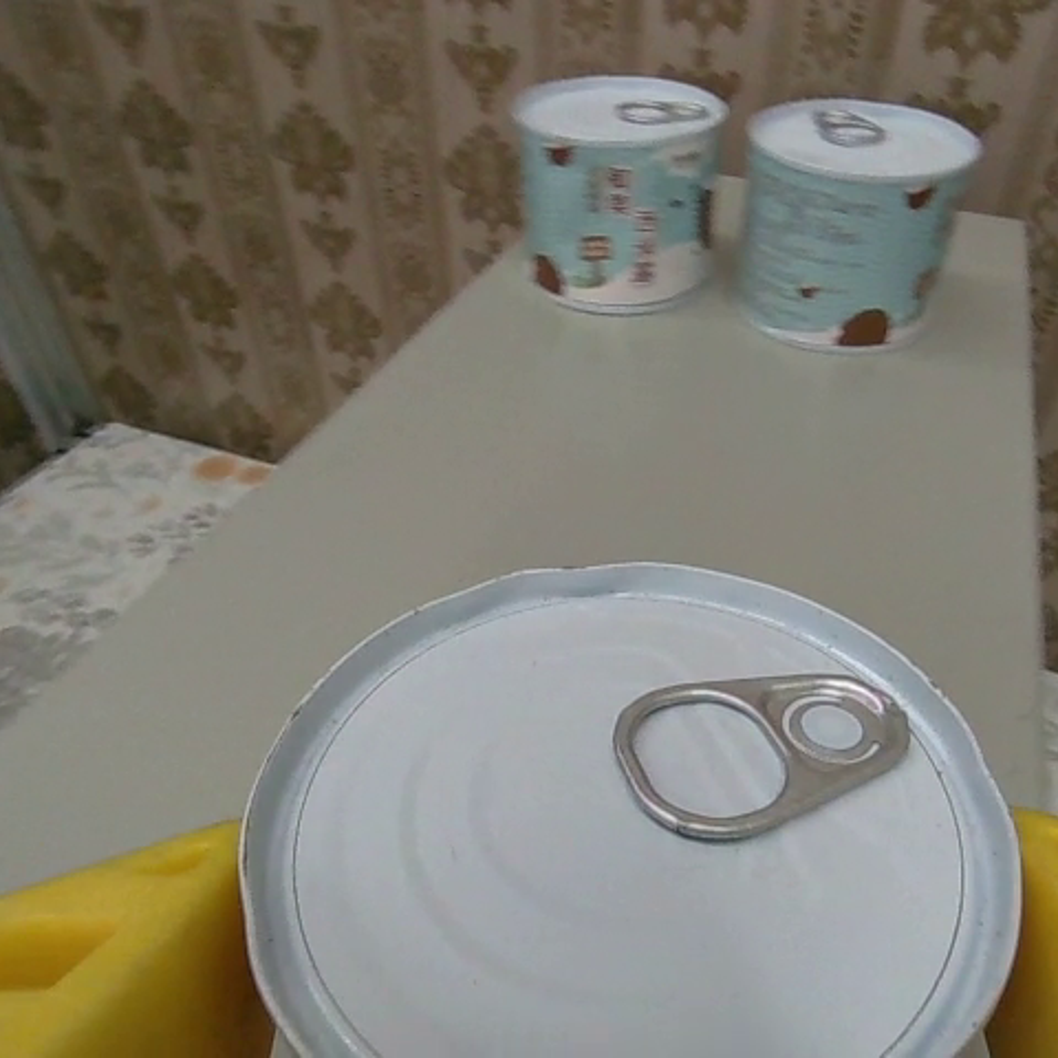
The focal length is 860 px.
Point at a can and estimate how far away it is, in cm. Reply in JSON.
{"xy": [620, 153], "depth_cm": 28.1}
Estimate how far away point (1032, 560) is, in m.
0.223
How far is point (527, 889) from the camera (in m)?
0.076
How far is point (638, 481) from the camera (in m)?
0.245
